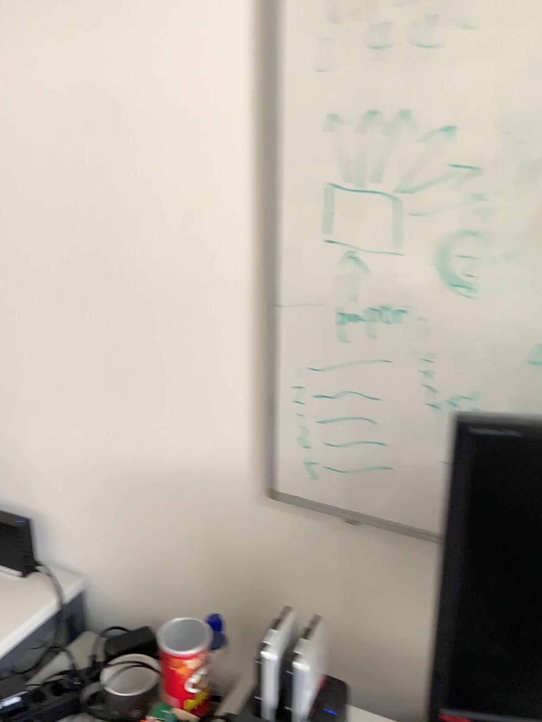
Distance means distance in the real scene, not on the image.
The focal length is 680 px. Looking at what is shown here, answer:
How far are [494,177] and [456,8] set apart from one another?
7.9 inches

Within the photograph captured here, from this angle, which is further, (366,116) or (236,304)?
(236,304)

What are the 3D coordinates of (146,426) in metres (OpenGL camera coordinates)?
(-0.23, -0.12, -1.23)

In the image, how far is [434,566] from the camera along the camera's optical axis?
1.02 meters

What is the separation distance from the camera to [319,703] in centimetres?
97

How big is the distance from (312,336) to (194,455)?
339mm

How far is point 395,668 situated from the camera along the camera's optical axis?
111 cm

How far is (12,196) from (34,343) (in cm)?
28

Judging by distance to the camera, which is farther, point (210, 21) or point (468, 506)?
point (210, 21)

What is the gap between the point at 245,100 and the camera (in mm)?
963

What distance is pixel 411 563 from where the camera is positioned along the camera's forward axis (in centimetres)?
105

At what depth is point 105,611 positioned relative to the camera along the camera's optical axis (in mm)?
1429

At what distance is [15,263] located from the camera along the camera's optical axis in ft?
4.16

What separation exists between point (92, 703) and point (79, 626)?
0.33 m

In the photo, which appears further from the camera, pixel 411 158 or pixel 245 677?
pixel 245 677

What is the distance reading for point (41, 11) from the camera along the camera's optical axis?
1.08m

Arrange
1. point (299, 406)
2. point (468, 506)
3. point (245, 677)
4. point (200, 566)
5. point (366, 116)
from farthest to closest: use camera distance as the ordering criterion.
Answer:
1. point (200, 566)
2. point (245, 677)
3. point (299, 406)
4. point (366, 116)
5. point (468, 506)

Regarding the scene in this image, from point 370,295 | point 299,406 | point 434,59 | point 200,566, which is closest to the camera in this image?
point 434,59

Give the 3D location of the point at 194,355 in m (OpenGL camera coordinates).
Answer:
(-0.13, 0.01, -1.13)

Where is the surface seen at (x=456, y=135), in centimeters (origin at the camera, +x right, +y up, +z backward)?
(23, 28, -83)

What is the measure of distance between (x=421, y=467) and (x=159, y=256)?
530 mm

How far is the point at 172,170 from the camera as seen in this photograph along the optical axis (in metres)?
1.05

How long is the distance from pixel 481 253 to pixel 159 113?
530mm
